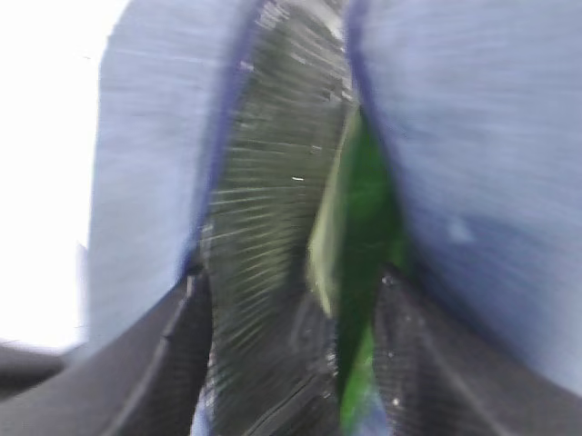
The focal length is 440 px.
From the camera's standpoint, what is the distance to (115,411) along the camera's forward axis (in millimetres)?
60

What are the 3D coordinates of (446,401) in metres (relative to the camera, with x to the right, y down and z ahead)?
(0.023, 0.030, 0.068)

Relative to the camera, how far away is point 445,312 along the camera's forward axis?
0.092 m

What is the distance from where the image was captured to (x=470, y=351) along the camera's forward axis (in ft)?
0.256

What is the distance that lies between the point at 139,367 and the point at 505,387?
0.057 metres

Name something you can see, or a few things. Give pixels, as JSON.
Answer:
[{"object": "green cucumber", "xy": [364, 219]}]

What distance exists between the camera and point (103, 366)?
7.4 centimetres

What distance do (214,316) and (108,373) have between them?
51 mm

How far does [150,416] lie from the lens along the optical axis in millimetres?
71

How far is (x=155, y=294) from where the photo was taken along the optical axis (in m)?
0.120

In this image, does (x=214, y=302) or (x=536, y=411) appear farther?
(x=214, y=302)

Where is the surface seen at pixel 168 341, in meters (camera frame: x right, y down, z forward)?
(-0.023, 0.026, 0.083)

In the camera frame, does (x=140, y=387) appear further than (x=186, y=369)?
No

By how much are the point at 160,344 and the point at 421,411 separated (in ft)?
0.157

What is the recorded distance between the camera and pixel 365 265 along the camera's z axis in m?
0.123

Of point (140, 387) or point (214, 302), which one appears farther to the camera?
point (214, 302)

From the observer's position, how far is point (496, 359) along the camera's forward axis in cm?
7.6

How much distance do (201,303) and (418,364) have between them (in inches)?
1.98
